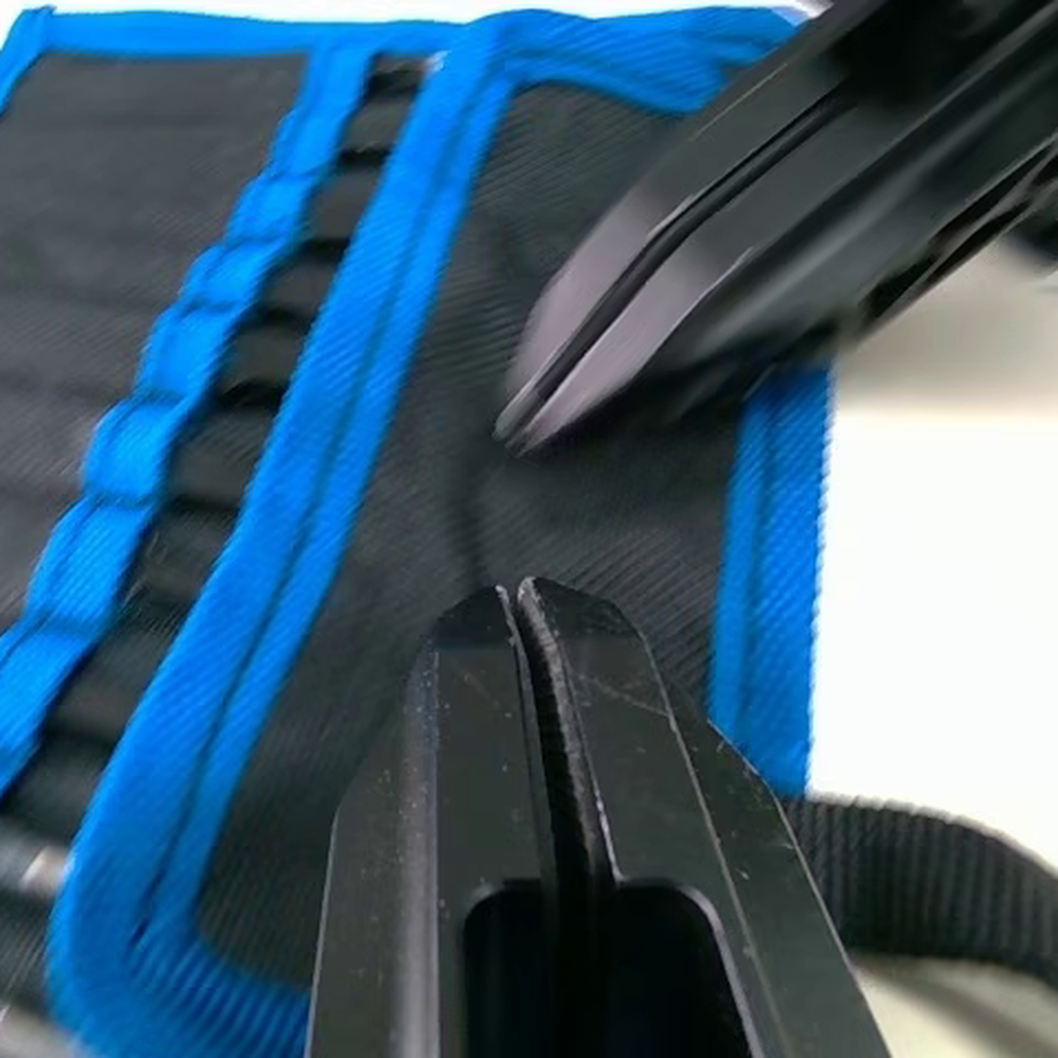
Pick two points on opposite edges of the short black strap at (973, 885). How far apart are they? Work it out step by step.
Physical span ≈ 1.2 cm
Opposite edges: (951, 956), (989, 837)
Span in pixels = √((989 − 951)² + (956 − 837)²) = 125 px
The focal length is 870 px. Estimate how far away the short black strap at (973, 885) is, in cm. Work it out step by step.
Depth = focal length × physical span ÷ span in pixels = 870 × 1.2 ÷ 125 = 8.4 cm
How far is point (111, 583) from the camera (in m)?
0.106
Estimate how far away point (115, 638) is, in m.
0.105
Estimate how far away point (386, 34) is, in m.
0.158
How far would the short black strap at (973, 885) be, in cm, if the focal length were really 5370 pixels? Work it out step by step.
Depth = focal length × physical span ÷ span in pixels = 5370 × 1.2 ÷ 125 = 51.6 cm
